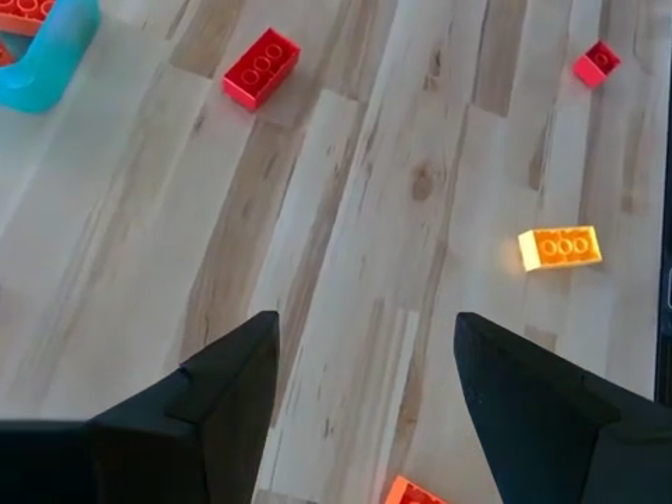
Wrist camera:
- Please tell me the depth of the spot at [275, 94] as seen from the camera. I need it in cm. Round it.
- Approx. 39 centimeters.
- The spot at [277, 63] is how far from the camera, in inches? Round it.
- Approx. 15 inches.
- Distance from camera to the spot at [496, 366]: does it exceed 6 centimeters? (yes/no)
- Yes.
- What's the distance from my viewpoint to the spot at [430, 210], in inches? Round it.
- Approx. 16 inches.
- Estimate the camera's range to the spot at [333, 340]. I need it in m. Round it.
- Approx. 0.35 meters.
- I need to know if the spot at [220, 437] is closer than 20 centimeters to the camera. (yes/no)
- Yes.
